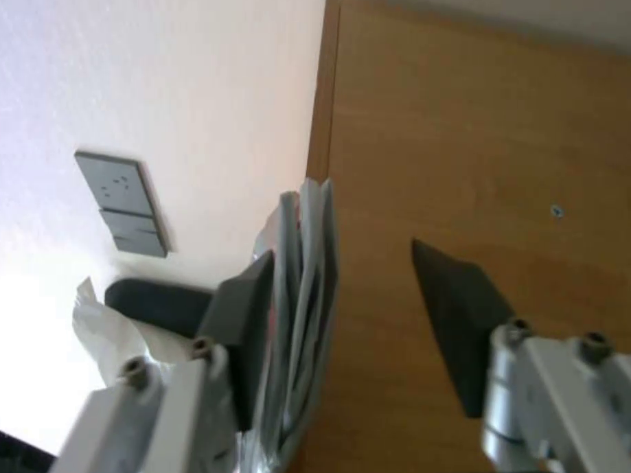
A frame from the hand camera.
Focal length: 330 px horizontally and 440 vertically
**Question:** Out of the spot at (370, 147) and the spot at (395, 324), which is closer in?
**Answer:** the spot at (395, 324)

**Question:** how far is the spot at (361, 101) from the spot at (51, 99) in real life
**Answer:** 16.0 inches

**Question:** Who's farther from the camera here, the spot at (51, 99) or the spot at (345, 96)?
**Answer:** the spot at (51, 99)

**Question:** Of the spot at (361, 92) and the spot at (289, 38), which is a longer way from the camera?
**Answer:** the spot at (289, 38)

